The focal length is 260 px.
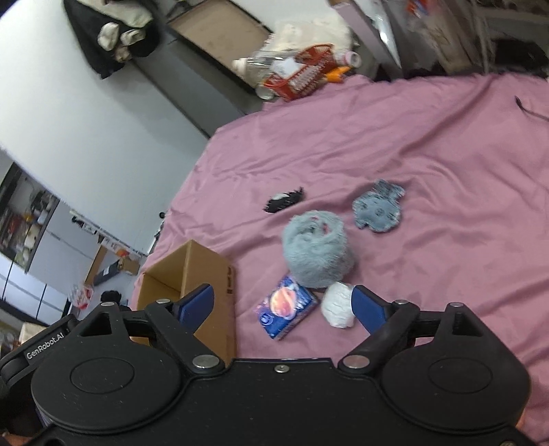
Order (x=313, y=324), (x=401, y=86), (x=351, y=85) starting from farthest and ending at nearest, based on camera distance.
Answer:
(x=351, y=85) > (x=401, y=86) > (x=313, y=324)

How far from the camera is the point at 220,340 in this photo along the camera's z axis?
0.986ft

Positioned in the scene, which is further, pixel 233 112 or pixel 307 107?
pixel 233 112

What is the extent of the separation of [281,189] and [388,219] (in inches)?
8.14

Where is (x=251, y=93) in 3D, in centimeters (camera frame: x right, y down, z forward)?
(-10.3, -45.3, 78.8)

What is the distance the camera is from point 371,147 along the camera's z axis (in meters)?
0.37

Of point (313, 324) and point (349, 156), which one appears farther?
point (349, 156)

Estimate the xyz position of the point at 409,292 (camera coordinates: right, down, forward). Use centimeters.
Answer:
(13.3, 6.8, 23.7)

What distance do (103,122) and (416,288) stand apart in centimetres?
162.9

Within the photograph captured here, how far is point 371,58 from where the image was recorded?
0.58 meters

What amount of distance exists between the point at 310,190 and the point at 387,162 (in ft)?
0.41

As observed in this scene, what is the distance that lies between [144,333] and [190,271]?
25.4 cm

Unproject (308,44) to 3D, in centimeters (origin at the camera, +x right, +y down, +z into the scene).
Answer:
(8.7, -59.3, 67.8)

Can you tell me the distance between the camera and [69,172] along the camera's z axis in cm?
103.9

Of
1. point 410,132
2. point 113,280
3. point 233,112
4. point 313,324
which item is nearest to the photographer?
point 313,324

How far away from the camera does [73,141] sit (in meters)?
1.02

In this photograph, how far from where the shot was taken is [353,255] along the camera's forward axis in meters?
0.27

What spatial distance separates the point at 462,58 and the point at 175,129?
5.334 ft

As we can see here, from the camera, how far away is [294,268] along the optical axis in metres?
0.27

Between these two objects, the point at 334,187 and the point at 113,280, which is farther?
the point at 113,280

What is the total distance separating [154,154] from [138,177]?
18.1cm

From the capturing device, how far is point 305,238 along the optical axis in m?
0.27

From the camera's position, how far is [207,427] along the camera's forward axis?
0.117ft
